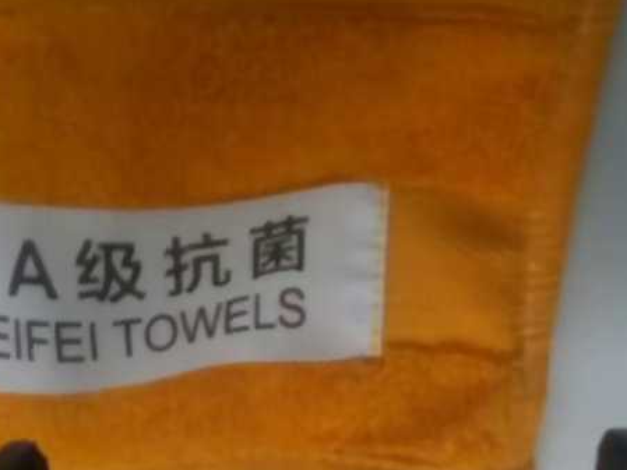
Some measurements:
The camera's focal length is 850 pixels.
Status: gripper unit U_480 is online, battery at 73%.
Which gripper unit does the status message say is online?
The gripper unit that is online is U_480.
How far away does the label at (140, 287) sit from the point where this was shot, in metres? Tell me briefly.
I'd estimate 0.13 meters.
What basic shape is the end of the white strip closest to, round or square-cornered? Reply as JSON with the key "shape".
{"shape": "square-cornered"}
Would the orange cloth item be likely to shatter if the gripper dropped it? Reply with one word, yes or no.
No
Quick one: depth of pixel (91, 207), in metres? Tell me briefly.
Depth: 0.13 meters.
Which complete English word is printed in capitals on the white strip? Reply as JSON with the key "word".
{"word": "TOWELS"}
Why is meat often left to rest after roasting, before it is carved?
Resting lets the juices settle so that less of them run out when the meat is cut.
